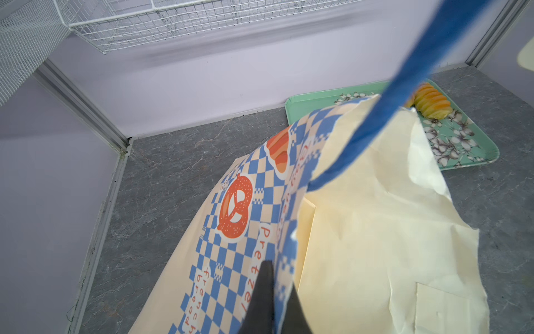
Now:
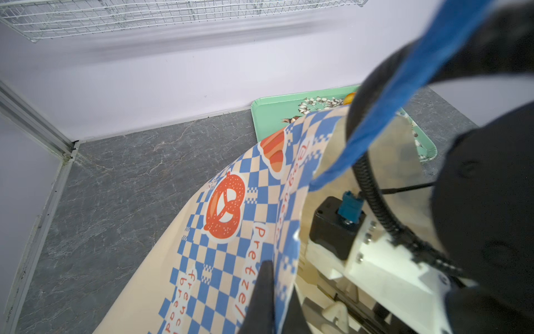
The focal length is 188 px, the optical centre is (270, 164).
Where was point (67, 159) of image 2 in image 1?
[123, 153]
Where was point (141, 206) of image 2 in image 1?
[185, 199]
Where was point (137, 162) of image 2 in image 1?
[180, 158]
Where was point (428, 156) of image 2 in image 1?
[487, 158]
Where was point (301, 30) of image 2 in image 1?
[341, 23]
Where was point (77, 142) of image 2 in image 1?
[131, 138]
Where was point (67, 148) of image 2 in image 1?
[123, 144]
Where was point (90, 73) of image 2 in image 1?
[143, 77]
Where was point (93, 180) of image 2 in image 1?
[145, 173]
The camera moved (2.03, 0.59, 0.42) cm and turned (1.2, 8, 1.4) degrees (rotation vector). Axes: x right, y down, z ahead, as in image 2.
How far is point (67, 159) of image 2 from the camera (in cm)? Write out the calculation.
Match in image 1: (123, 153)
Lens distortion: small
Corrected for the turn = (123, 153) rotated by (-1.2, -8, -1.4) degrees = (75, 160)
Disparity in x = 75 - 67 = 8 px, too small to triangulate
Depth by eye ≈ 48.5 cm
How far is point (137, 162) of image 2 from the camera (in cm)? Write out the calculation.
Match in image 1: (180, 158)
Lens distortion: small
Corrected for the turn = (180, 158) rotated by (-1.2, -8, -1.4) degrees = (145, 164)
Disparity in x = 145 - 137 = 8 px, too small to triangulate
Depth by eye ≈ 47.2 cm
